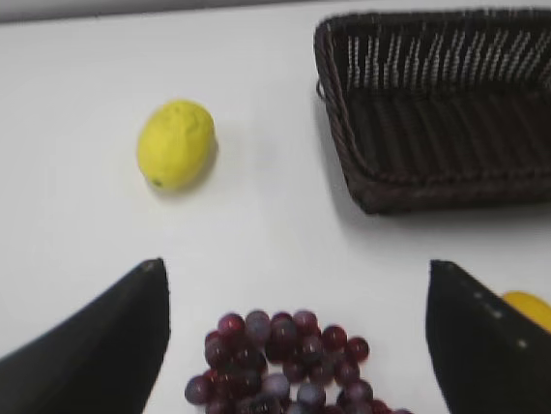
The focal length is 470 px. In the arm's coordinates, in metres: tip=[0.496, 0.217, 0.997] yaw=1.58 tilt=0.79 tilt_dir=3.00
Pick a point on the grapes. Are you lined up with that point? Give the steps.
Grapes: at (287, 367)
Spot straight below the gripper: (246, 345)
Error right in the image: about 0.026 m
Error up in the image: about -0.011 m
Image right, in the arm's axes = (cos(yaw), sin(yaw)) = (cos(1.58), sin(1.58)) = (-0.009, 1.000)
Image up, in the arm's axes = (-sin(yaw), cos(yaw)) = (-1.000, -0.009)
Move = error right * image right + error up * image up = 0.026 * (-0.009, 1.000) + (-0.011) * (-1.000, -0.009) = (0.011, 0.026) m
Target = tip + move = (0.496, 0.217) + (0.011, 0.026) = (0.507, 0.243) m
Distance to move = sqrt(0.011^2 + 0.026^2) = 0.028 m
Lined up (within 0.02 m)? 0.028 >= 0.02, so no
